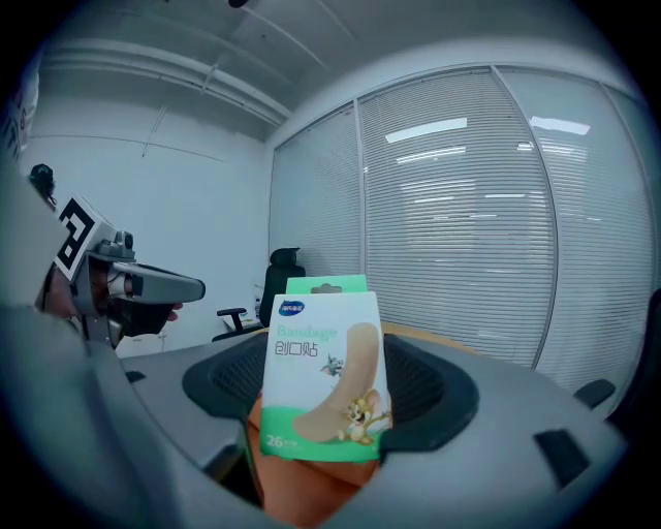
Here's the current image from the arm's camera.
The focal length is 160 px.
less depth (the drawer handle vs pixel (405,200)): can't see any drawer handle
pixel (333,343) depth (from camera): 8 cm
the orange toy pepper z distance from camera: not in the image
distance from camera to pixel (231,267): 154 cm
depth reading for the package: 7 cm
